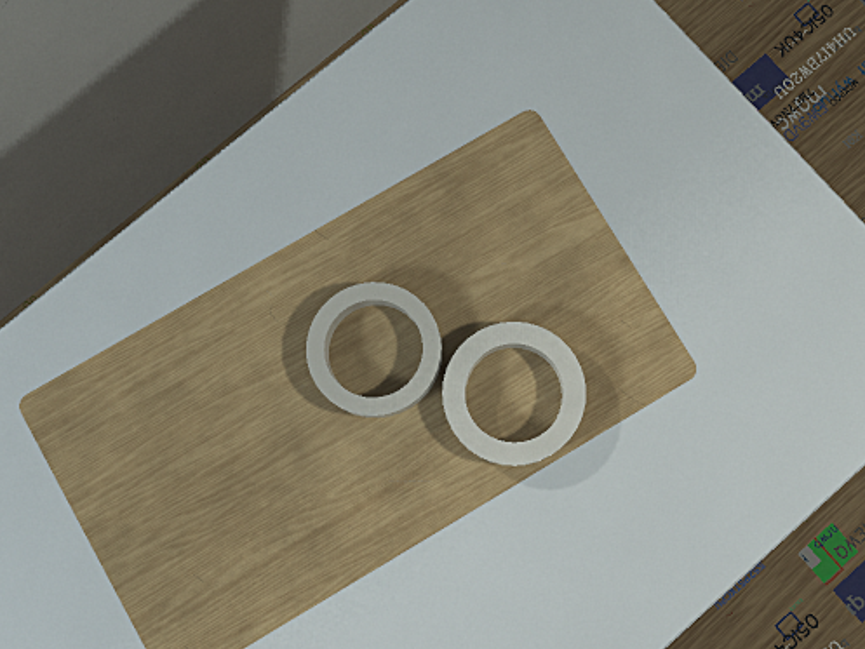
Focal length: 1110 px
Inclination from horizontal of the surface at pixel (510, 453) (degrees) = 0
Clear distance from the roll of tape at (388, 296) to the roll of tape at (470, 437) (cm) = 0.7
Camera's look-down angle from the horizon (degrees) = 81
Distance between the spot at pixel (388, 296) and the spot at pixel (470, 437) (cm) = 12.6
